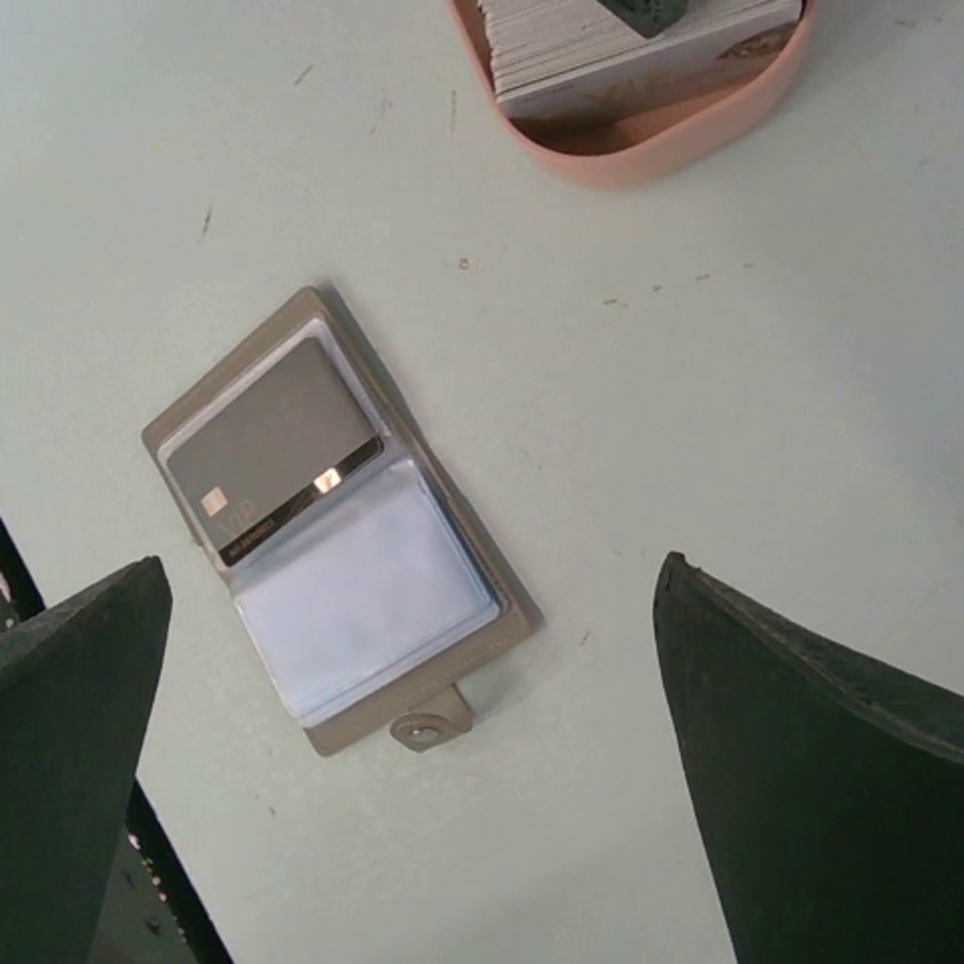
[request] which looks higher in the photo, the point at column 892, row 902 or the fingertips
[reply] the fingertips
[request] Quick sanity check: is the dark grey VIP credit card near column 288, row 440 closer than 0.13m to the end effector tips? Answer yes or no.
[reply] no
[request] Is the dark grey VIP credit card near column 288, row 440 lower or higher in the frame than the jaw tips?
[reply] higher
